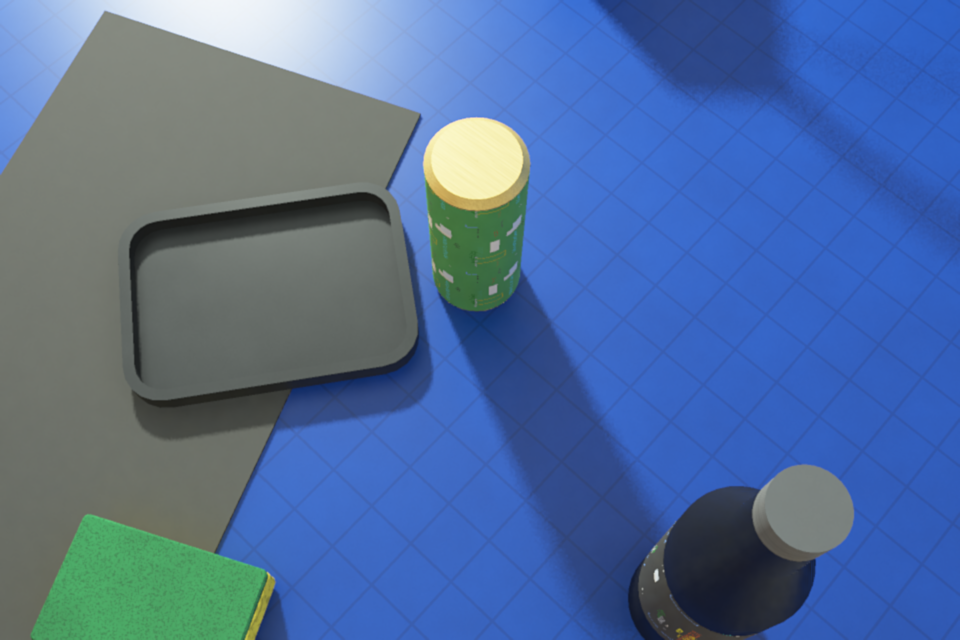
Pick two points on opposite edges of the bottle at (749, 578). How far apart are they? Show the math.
Actual size ≈ 5.8 cm
Edges: (712, 491), (770, 626)
Apparent size = sqrt((770 - 712)^2 + (626 - 491)^2) = 147 px
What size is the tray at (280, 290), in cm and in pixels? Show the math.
Actual size ≈ 17.0 cm
Edges: (120, 316), (409, 271)
Apparent size = sqrt((409 - 120)^2 + (316 - 271)^2) = 292 px
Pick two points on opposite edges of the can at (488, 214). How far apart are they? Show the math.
Actual size ≈ 5.0 cm
Edges: (428, 214), (525, 214)
Apparent size = 525 - 428 = 97 px
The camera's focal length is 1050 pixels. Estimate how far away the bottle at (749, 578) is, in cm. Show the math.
Depth = focal length * actual size / apparent size = 1050 * 5.8 / 147 = 41.4 cm
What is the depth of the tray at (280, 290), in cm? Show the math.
Depth = focal length * actual size / apparent size = 1050 * 17.0 / 292 = 61.1 cm
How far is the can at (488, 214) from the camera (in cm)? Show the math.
Depth = focal length * actual size / apparent size = 1050 * 5.0 / 97 = 54.1 cm
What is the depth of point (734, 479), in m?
0.595
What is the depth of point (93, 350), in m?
0.620
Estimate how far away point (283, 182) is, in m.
0.664
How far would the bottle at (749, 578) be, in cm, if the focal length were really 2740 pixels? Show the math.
Depth = focal length * actual size / apparent size = 2740 * 5.8 / 147 = 108.1 cm
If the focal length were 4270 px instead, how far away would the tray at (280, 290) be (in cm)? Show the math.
Depth = focal length * actual size / apparent size = 4270 * 17.0 / 292 = 248.6 cm
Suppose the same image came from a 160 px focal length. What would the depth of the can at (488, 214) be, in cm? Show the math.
Depth = focal length * actual size / apparent size = 160 * 5.0 / 97 = 8.2 cm
